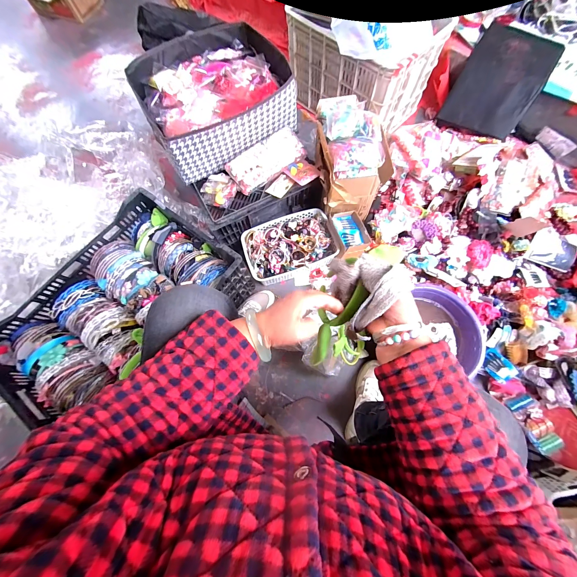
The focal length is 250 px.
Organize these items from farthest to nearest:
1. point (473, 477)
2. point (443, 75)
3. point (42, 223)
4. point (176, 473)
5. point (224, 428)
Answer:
point (443, 75), point (42, 223), point (224, 428), point (473, 477), point (176, 473)

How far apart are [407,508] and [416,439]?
2.63 inches

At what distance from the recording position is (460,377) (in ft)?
0.923

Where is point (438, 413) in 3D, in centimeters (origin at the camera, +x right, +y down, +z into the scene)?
(16.0, 13.3, 26.8)

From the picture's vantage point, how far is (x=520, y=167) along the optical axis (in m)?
0.900

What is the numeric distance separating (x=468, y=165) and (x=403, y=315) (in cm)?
92.4

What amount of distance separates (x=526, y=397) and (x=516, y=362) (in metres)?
0.101

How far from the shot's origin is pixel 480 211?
85.9 cm

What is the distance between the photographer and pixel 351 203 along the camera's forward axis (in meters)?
0.773

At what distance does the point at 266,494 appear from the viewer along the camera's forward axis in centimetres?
19.0

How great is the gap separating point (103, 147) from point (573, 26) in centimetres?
187.3

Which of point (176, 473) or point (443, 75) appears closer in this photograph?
point (176, 473)

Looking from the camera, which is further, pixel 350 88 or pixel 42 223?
pixel 350 88

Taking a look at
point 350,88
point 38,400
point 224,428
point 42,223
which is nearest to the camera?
point 224,428

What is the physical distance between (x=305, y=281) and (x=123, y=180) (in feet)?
2.797

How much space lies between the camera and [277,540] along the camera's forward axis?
0.162 meters

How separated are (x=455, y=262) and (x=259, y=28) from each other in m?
1.581

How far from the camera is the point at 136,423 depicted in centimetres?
25.6

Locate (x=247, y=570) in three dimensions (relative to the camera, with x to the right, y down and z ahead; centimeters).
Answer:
(-2.3, 15.8, 14.1)

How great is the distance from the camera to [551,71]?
0.918 metres

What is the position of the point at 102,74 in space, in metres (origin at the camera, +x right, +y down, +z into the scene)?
(-0.962, -1.109, 1.298)

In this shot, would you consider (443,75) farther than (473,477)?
Yes

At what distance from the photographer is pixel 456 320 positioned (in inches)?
29.09
